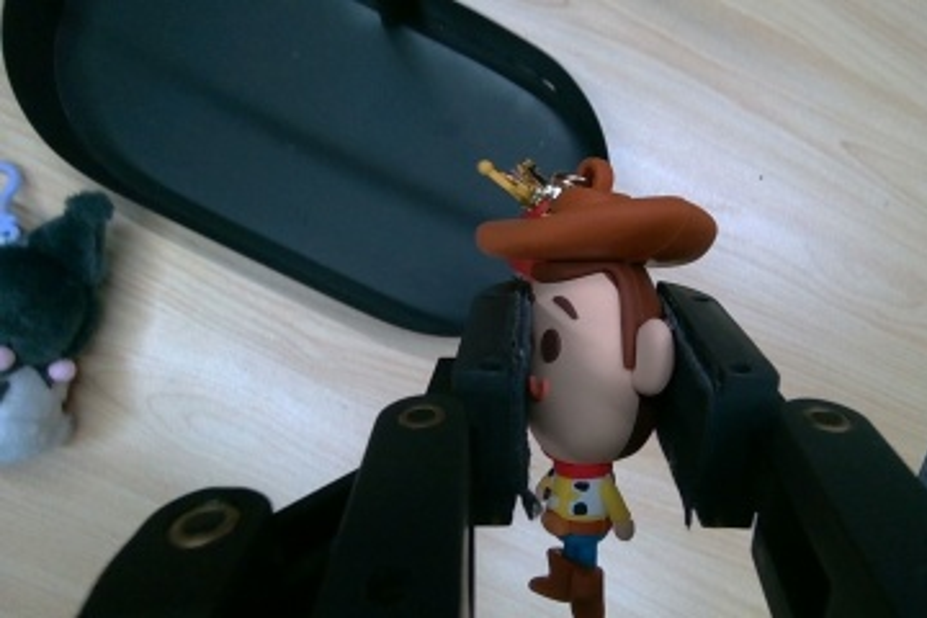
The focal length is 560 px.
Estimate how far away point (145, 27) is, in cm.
28.5
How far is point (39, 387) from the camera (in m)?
0.26
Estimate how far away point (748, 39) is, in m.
0.31
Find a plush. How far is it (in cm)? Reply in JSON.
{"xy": [55, 263], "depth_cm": 25.4}
